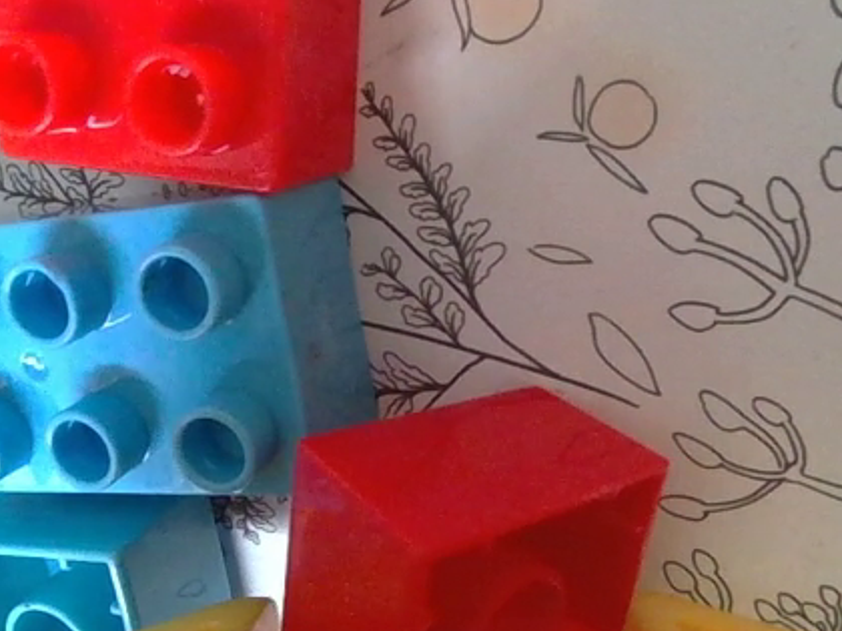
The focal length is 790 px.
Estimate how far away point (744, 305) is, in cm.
8.2
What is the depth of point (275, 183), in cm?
7.2
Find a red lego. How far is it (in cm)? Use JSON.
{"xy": [472, 533], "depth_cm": 6.6}
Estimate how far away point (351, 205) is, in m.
0.09
